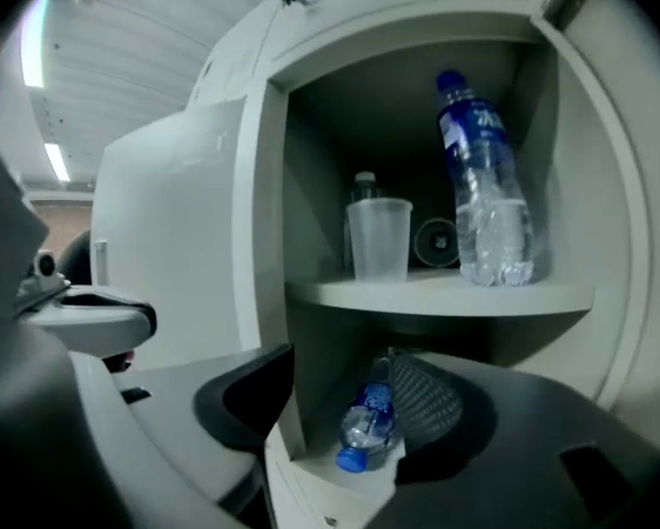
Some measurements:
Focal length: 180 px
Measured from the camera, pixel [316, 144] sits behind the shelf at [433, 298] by 12.2 cm.
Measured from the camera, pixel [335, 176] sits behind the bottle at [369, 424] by 13.2 cm.
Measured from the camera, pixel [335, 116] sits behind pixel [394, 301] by 8.0 cm.
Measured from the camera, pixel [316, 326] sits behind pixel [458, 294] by 15.3 cm.
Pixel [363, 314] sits 44.6 cm from the camera.
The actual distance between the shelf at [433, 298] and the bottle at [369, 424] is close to 16.5 cm.
